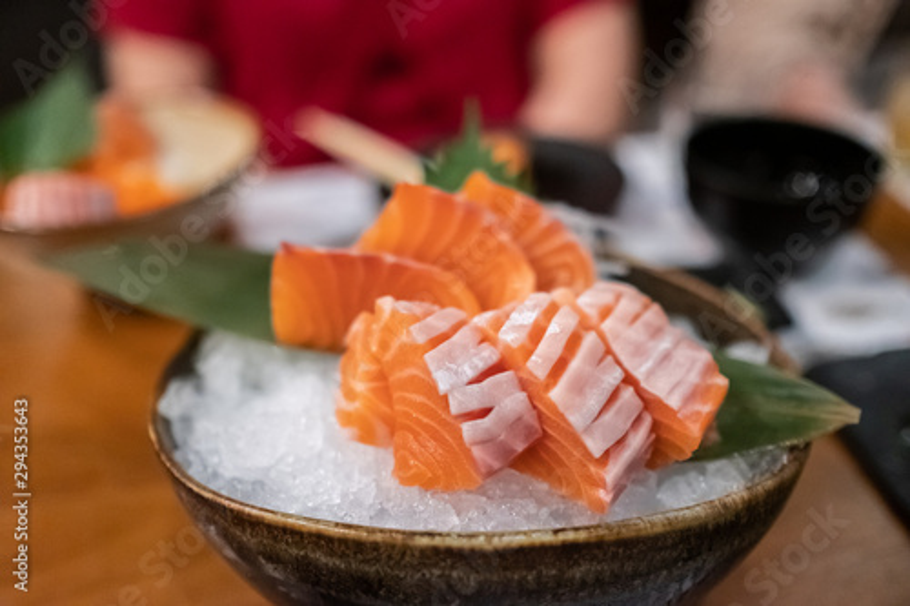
> Which one is closer up, the salmon sashimi slice at (572, 401) or the cut fish piece at (348, 292)?
The salmon sashimi slice.
> The cut fish piece at (348, 292), length end to end?
64 millimeters.
> Can I get the width of the salmon sashimi slice at (572, 401)?
41 millimeters.
> Is the cut fish piece at (348, 292)'s width bigger than 10 millimeters? Reply YES or NO.
YES.
